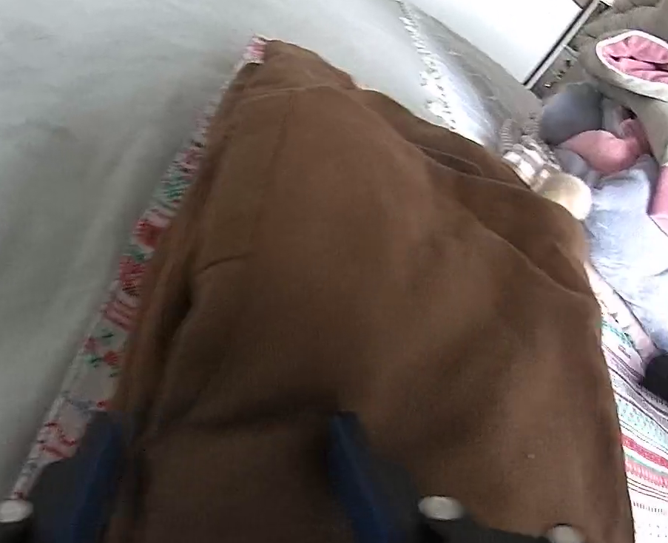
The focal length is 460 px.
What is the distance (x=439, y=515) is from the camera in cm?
7.8

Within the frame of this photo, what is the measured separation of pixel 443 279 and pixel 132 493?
12.8cm

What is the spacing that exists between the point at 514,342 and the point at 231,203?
0.401 feet

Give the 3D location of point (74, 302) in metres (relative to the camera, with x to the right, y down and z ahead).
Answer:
(-0.110, 0.012, 0.172)

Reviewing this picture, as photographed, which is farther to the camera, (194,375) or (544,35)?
(544,35)

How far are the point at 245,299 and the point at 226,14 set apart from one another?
459mm

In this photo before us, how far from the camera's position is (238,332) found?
12.0 cm

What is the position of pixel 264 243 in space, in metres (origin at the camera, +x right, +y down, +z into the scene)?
(-0.020, -0.008, 0.132)

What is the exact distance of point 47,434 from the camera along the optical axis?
0.444 ft

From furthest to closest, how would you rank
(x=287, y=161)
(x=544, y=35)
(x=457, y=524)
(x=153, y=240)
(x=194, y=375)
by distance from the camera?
1. (x=544, y=35)
2. (x=153, y=240)
3. (x=287, y=161)
4. (x=194, y=375)
5. (x=457, y=524)

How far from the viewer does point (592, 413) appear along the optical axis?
187mm

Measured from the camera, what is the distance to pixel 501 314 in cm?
18.1

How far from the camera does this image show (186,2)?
43.1 centimetres

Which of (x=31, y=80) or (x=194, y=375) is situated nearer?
(x=194, y=375)

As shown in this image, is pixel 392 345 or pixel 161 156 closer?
pixel 392 345

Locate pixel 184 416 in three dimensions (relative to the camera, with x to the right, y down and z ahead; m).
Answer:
(-0.039, 0.038, 0.112)

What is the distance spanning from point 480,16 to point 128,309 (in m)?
2.178

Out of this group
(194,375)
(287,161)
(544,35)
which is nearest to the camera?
(194,375)

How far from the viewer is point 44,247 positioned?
0.584 feet

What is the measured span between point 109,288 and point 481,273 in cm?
16.2

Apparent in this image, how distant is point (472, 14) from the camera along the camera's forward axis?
5.934 feet

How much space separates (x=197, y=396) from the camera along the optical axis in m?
0.114

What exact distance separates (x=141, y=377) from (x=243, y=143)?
0.085 meters
